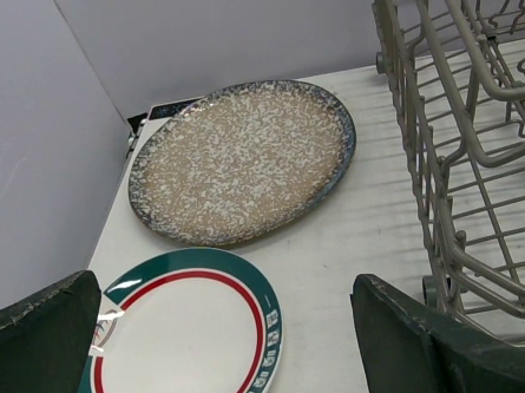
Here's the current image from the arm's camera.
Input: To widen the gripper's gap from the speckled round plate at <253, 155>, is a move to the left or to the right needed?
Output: left
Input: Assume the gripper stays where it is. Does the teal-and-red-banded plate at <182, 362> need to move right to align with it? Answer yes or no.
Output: yes
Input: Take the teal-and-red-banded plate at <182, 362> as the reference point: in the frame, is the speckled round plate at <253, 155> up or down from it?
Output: up
